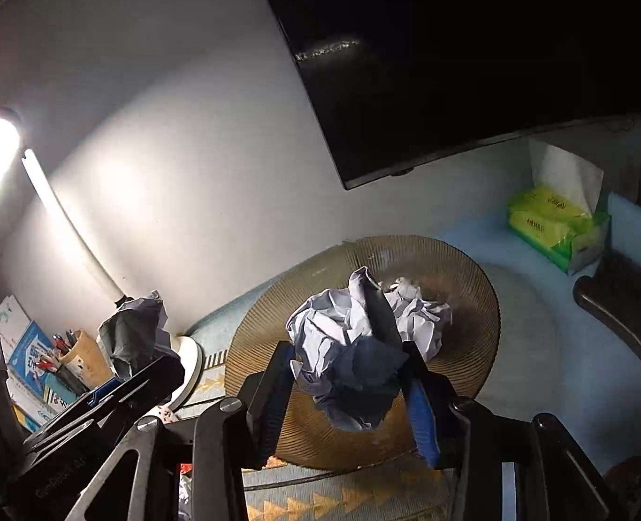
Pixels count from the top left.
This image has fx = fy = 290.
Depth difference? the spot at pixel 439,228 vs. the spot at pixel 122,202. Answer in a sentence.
The range offset of the spot at pixel 439,228 beyond the spot at pixel 122,202 is 79 mm.
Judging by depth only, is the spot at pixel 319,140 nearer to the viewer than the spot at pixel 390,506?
No
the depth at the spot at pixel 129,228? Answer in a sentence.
In this image, the depth of the spot at pixel 129,228 is roughly 387 mm.
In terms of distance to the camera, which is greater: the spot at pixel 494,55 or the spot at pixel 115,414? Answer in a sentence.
As for the spot at pixel 494,55 and the spot at pixel 115,414, the farther away is the spot at pixel 494,55.
